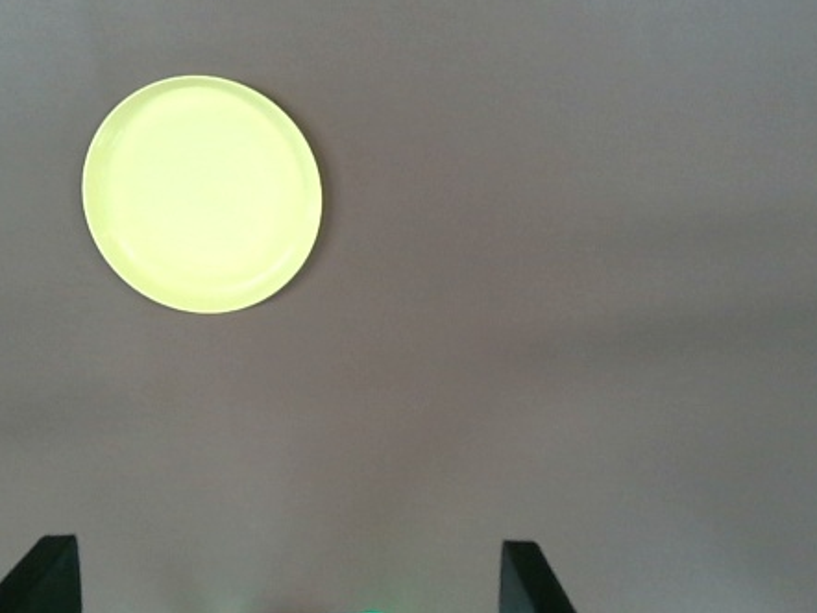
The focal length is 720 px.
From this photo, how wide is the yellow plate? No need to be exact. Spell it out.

seven inches

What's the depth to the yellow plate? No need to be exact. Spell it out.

twenty-two inches

